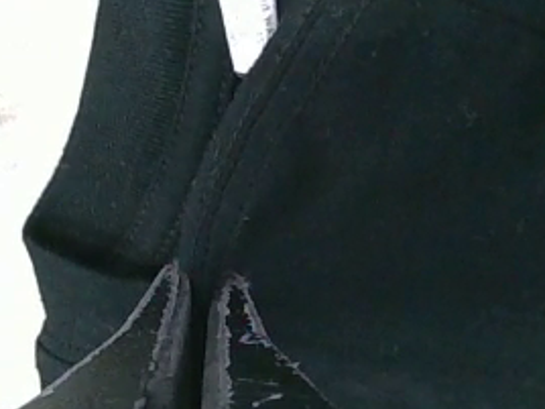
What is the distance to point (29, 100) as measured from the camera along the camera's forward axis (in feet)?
0.512

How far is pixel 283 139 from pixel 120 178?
3.4 cm

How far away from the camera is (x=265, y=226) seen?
0.515ft

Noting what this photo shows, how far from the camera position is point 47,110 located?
15.7 cm

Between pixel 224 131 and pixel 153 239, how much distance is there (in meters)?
0.028

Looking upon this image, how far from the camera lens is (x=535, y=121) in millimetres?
154

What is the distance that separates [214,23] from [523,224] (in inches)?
2.85

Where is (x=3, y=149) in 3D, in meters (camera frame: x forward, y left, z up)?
(0.160, 0.055, 0.011)

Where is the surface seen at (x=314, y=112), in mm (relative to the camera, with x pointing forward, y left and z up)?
(150, -8, 17)

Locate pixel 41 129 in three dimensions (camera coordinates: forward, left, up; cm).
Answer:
(15.8, 4.6, 1.5)

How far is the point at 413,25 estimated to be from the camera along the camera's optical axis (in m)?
0.147

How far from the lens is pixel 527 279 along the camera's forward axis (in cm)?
16.4

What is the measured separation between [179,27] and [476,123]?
0.059 m

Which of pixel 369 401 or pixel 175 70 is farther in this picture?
pixel 369 401

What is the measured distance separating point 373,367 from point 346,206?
0.038 m

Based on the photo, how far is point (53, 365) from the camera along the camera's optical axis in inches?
6.87

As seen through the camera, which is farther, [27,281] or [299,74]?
[27,281]

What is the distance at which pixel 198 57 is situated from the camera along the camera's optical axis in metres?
0.149

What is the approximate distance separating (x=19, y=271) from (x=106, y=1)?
0.062m

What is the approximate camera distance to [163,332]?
0.355 ft
